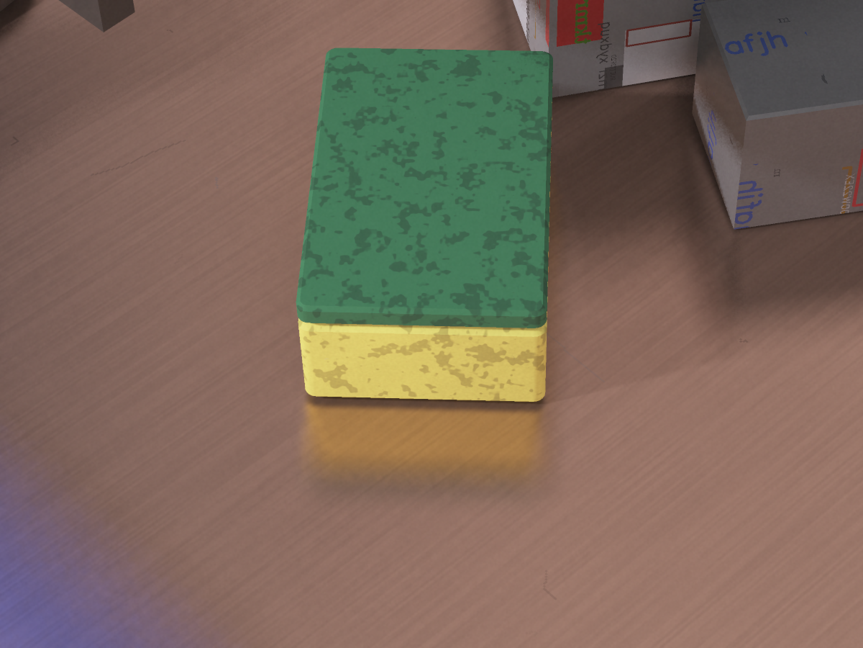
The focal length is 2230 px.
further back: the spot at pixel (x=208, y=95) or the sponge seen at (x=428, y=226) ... spot at pixel (x=208, y=95)
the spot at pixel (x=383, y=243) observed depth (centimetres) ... 51.8
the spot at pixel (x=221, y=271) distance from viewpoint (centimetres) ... 56.0
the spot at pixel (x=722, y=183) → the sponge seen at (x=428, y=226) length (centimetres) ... 8.9
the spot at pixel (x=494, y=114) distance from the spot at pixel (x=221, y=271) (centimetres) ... 7.9
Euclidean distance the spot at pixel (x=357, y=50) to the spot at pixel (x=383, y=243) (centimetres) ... 6.7
